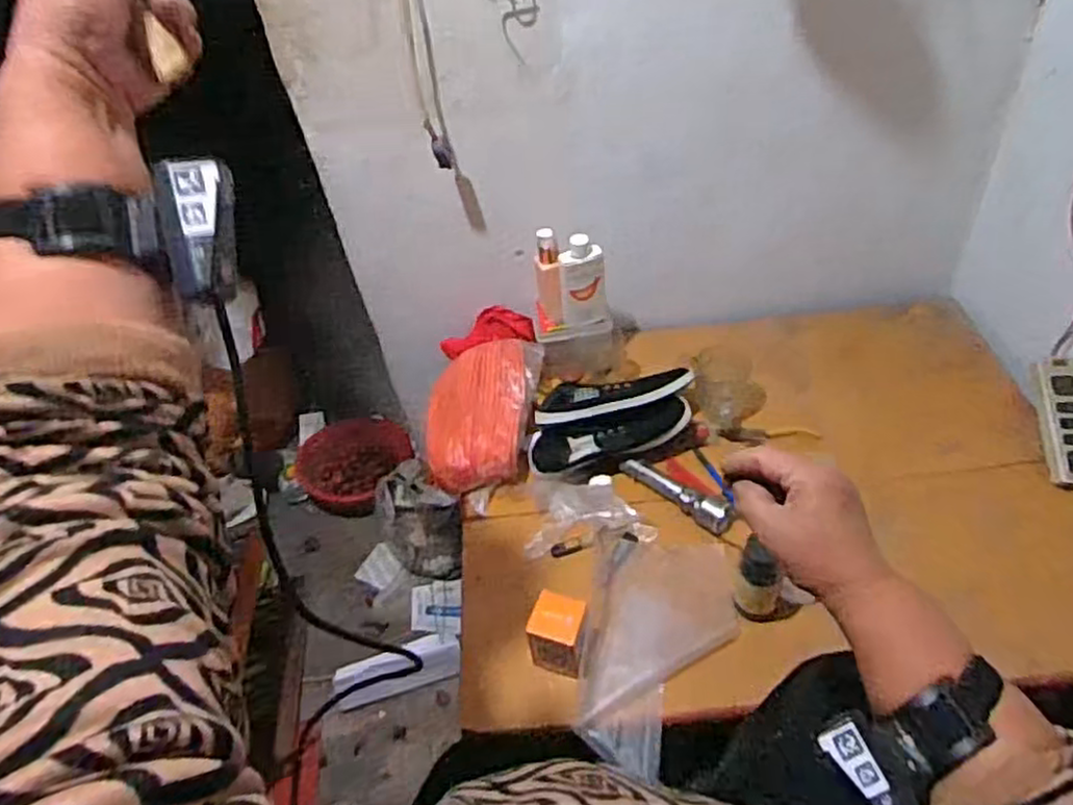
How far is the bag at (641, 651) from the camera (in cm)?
86.5
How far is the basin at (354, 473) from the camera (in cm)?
164.3
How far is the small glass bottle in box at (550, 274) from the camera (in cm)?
113.9
